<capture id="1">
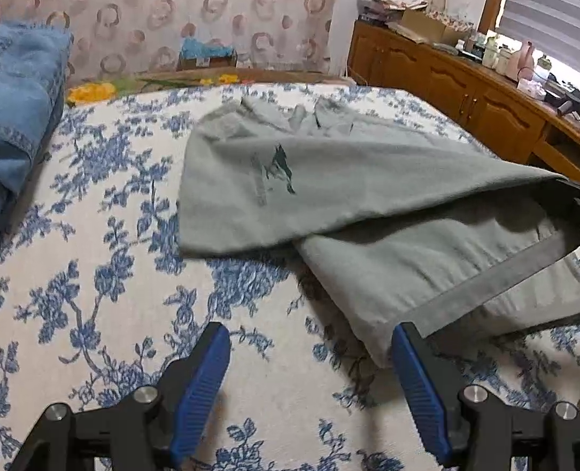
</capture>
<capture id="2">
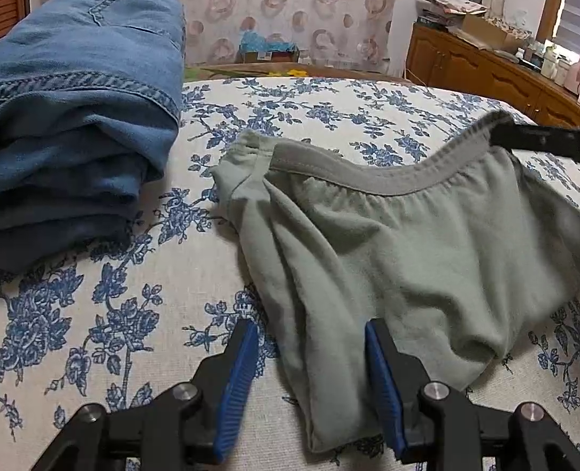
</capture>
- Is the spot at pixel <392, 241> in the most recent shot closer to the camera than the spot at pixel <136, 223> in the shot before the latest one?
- Yes.
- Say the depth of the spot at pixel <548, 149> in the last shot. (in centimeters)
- 14.2 centimetres.
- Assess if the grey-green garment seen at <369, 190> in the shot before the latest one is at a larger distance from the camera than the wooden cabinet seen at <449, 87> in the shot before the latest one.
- No.
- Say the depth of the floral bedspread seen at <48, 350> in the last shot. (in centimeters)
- 11.2 centimetres.
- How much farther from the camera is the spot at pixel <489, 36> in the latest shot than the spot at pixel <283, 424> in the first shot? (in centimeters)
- 116.6 centimetres.
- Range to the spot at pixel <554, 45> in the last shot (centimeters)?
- 117.9 centimetres.
